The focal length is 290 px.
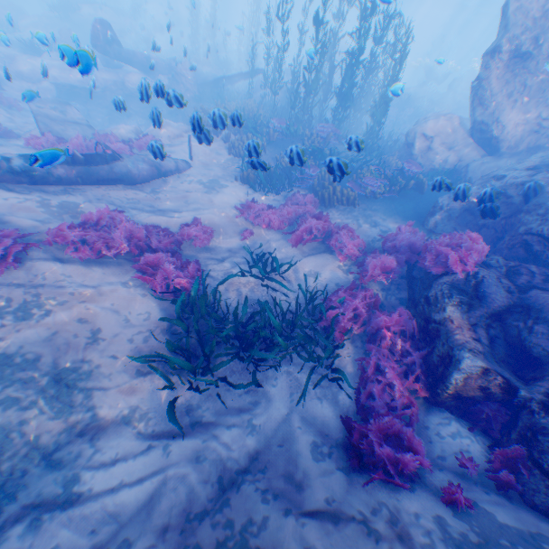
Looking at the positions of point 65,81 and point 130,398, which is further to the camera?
point 65,81

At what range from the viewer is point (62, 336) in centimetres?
527

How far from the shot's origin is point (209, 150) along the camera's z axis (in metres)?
14.0

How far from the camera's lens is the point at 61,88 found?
1892 centimetres

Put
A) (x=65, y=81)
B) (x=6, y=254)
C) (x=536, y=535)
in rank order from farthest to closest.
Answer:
(x=65, y=81), (x=6, y=254), (x=536, y=535)

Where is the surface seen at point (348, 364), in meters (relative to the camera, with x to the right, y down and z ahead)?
(1.58, 1.94, 6.20)

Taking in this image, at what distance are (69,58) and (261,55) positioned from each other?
6352cm

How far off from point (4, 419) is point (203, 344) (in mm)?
3087

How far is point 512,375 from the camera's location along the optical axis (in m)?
5.11

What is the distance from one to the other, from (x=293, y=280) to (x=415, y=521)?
542cm

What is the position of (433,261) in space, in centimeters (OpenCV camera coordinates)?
(366, -30, 665)

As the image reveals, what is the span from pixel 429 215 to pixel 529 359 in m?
5.59

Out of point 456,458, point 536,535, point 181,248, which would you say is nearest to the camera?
point 536,535

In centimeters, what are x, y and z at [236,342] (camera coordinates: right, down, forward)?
(-83, 147, 622)

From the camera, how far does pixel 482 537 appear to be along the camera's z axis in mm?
3273

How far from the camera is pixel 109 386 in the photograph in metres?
4.87

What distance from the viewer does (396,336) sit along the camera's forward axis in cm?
621

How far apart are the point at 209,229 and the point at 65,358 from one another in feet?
16.5

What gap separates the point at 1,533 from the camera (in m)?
3.28

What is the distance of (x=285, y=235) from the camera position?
9.44m

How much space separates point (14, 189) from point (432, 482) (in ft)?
37.1

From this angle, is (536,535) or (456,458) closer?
(536,535)

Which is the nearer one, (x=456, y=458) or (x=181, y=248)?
(x=456, y=458)
